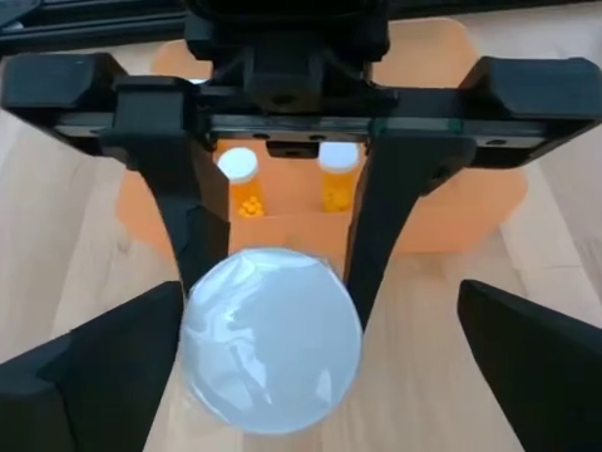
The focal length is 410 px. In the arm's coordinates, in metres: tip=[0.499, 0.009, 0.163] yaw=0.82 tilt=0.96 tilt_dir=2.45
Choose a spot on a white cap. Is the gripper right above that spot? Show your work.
White cap: at (272, 319)
Spot straight below the gripper: (324, 300)
Error right in the image ≈ -0.014 m
Error up in the image ≈ -0.009 m
Image right, in the arm's axes = (cos(yaw), sin(yaw)) = (cos(0.82), sin(0.82)) = (0.682, 0.731)
Image up, in the arm's axes = (-sin(yaw), cos(yaw)) = (-0.731, 0.682)
Move = error right × image right + error up × image up = -0.014 × (0.682, 0.731) + (-0.009) × (-0.731, 0.682) = (-0.003, -0.016) m
New position = tip + move = (0.499, 0.009) + (-0.003, -0.016) = (0.496, -0.007) m
Distance to move = √((-0.003)² + (-0.016)²) = 0.016 m
Lined up (within 0.02 m)? 0.016 < 0.02, so yes
